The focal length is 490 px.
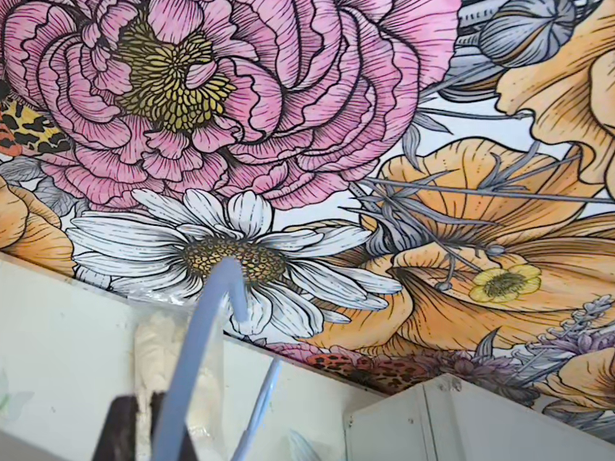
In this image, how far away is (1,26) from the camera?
0.293 m

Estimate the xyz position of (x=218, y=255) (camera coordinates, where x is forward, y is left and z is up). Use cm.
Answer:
(51.7, 9.4, -2.5)

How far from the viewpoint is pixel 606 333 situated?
63.5 centimetres

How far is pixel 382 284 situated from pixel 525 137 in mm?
202

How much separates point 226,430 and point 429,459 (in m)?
0.197

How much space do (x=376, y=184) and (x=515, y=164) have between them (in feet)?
0.322

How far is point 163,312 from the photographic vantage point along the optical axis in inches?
22.13

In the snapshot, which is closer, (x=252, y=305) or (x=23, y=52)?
(x=23, y=52)

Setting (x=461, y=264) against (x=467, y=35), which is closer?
(x=467, y=35)

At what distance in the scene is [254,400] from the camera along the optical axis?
0.612 meters

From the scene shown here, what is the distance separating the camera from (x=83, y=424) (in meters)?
0.470

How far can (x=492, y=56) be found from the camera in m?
0.360

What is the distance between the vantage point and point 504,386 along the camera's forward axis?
0.732 metres

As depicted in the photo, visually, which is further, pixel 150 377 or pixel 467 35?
pixel 150 377

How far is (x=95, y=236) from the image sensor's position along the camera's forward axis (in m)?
0.485

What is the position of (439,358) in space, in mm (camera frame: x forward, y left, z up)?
(682, -139, -135)

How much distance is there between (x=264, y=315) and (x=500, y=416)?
0.239m
